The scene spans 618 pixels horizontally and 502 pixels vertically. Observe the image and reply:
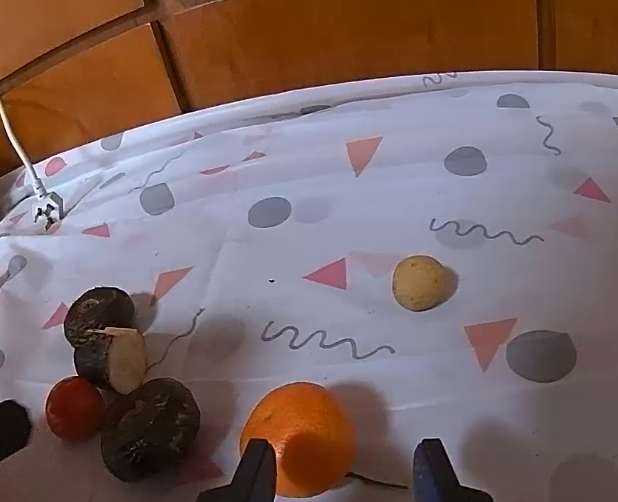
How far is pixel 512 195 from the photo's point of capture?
0.274 metres

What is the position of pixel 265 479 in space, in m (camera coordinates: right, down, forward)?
(-0.011, 0.054, 0.098)

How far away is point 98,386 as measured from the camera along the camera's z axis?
0.633ft

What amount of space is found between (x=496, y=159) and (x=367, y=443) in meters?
0.227

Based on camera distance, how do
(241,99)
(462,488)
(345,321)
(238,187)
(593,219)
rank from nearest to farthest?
(462,488) < (345,321) < (593,219) < (238,187) < (241,99)

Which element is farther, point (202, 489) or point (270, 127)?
point (270, 127)

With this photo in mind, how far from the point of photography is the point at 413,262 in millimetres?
213

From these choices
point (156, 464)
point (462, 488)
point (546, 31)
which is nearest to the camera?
point (462, 488)

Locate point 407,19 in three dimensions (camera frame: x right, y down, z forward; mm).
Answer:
(92, -235, 407)

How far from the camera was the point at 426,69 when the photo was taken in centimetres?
43.4

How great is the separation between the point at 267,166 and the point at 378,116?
4.70 inches

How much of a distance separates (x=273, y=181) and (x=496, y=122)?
171mm

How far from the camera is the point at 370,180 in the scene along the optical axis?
317 millimetres

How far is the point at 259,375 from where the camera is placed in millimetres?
202

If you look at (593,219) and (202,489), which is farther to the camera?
(593,219)

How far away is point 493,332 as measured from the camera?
18.9 centimetres

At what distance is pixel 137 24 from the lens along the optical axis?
17.15 inches

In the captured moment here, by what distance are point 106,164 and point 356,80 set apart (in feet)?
0.935

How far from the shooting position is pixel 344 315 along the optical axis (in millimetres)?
222

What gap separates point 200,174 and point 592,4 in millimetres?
420

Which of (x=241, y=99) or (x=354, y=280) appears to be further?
(x=241, y=99)

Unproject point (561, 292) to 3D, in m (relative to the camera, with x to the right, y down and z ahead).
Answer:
(0.123, 0.017, 0.199)

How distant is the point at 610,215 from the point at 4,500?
0.376 m
